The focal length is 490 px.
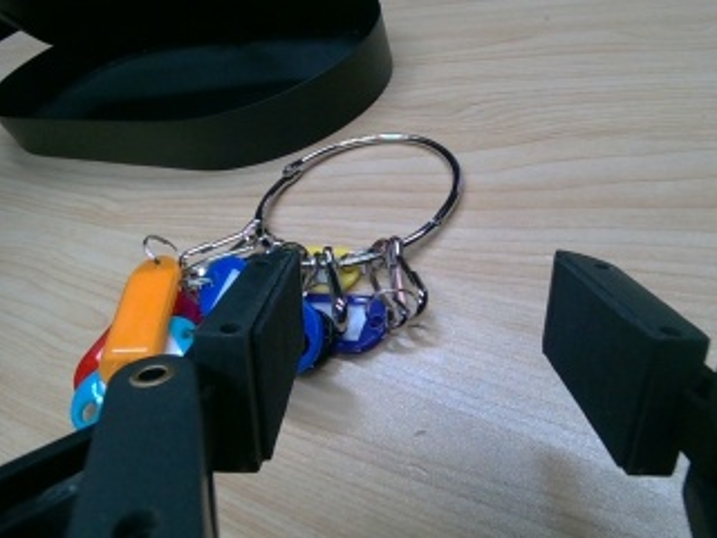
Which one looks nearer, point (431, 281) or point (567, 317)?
point (567, 317)

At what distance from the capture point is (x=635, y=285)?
0.266 feet

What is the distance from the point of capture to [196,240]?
0.713 feet

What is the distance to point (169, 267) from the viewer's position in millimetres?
172

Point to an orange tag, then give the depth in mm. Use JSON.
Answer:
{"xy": [140, 308], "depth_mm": 164}

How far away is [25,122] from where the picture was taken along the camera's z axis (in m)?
0.299

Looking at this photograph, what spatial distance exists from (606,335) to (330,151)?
17.8 centimetres

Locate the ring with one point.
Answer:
(455, 187)

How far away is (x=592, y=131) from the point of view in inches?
7.74

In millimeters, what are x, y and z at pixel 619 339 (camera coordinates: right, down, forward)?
(41, 11, 74)

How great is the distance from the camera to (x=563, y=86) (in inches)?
8.83

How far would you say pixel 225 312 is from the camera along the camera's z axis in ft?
0.253

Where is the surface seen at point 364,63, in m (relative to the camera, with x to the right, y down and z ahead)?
(0.003, -0.103, 0.243)

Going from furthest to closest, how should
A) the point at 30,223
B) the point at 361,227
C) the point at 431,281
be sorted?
the point at 30,223, the point at 361,227, the point at 431,281

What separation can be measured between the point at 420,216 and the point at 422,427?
0.086 m

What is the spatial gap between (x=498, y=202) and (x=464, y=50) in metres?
0.135

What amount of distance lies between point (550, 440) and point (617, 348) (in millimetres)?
55

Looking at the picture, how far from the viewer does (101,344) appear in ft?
0.566

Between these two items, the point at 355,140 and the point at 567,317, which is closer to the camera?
the point at 567,317
